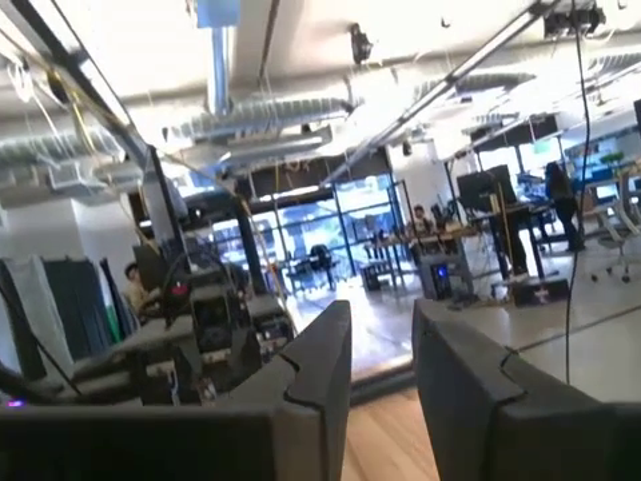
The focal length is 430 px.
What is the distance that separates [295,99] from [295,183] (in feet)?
4.78

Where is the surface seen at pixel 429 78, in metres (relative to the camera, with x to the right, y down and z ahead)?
(1.186, -1.760, 4.647)

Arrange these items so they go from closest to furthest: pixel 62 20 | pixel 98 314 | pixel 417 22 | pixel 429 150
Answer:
1. pixel 62 20
2. pixel 417 22
3. pixel 98 314
4. pixel 429 150

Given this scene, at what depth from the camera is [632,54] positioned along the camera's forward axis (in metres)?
4.87

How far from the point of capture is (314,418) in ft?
0.17

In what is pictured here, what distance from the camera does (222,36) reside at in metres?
2.88

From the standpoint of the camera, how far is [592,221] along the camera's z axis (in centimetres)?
484.2

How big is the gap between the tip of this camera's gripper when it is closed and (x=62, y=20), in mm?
2273

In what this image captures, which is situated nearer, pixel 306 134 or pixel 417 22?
pixel 417 22

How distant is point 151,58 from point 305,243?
2870 mm

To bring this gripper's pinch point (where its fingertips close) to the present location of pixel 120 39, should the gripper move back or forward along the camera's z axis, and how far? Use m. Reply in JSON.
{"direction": "forward", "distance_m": 3.089}

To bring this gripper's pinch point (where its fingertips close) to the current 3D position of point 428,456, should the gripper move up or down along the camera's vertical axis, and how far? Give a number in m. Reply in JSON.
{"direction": "down", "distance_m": 0.254}

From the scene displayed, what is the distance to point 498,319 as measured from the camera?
13.300ft

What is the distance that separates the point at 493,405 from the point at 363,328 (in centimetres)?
476.7

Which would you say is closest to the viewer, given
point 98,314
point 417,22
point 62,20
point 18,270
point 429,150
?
point 62,20

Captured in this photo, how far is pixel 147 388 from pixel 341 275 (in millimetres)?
4593

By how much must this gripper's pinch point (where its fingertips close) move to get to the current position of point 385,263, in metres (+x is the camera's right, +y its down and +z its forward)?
(0.850, 0.292, 5.620)

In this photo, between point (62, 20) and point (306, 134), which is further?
point (306, 134)

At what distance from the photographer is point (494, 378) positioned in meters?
0.07

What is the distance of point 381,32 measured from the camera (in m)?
3.93

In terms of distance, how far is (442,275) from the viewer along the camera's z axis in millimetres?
5378

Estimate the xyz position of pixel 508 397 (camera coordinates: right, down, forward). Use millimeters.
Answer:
(27, 22, 60)

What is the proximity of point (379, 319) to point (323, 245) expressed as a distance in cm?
131.7

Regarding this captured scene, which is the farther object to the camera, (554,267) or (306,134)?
(306,134)

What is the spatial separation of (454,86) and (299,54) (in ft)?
6.16

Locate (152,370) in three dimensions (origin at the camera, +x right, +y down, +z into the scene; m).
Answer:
(-0.434, 0.339, 1.147)

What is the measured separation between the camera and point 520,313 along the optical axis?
4.07 metres
